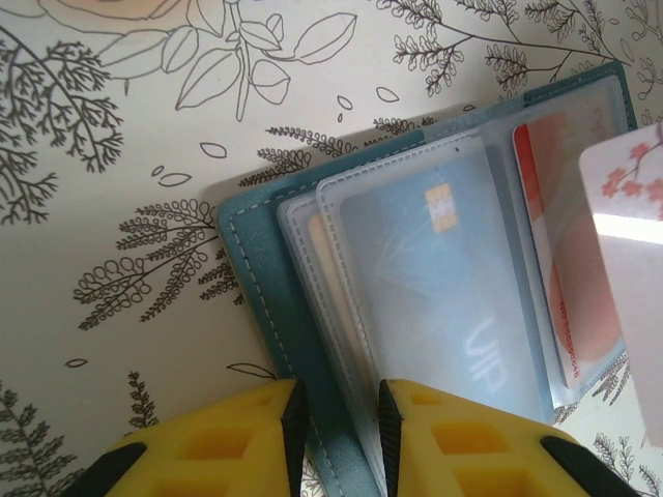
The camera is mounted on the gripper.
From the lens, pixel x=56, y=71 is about 7 centimetres away.
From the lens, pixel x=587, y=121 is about 13 centimetres away.
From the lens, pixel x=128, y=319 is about 8 centimetres away.
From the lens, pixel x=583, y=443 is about 15 centimetres away.
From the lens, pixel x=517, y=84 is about 13 centimetres away.
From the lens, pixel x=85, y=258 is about 8 centimetres away.
